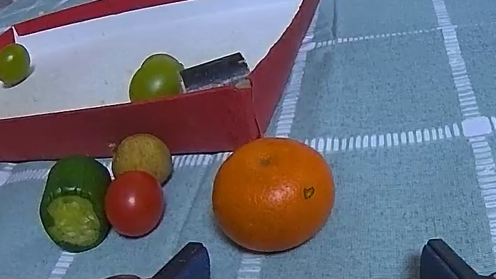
Would it be a mistake to describe the mandarin at (273, 191) as being to the right of the small red tomato at (135, 197) in this photo?

no

In a horizontally flipped, selfie-style version of this photo, is the small red tomato at (135, 197) on the right or left?

right

Which side of the mandarin at (273, 191), right or left in the image, would need padding to protect it from a sideways knock against the yellowish fruit at (143, 150)?

left

